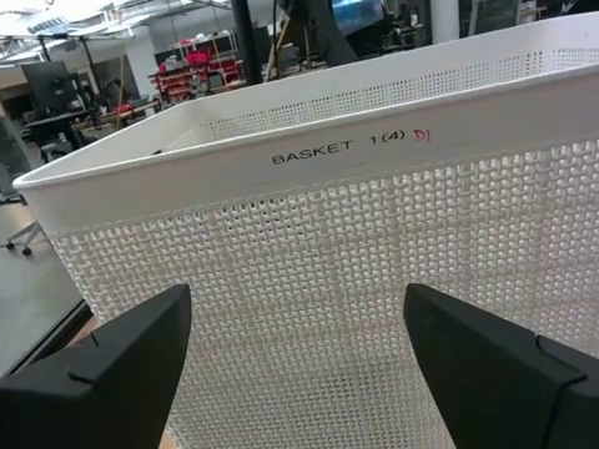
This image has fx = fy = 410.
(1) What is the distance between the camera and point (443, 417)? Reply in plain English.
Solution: The range from the camera to point (443, 417) is 91 millimetres.
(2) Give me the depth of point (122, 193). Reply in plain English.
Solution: From the viewpoint of this photo, point (122, 193) is 151 millimetres away.
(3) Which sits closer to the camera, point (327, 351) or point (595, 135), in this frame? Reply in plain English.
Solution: Between point (327, 351) and point (595, 135), the lens is nearest to point (595, 135).
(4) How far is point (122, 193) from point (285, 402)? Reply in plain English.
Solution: The straight-line distance between point (122, 193) and point (285, 402) is 126 millimetres.
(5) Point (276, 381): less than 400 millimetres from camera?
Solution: yep
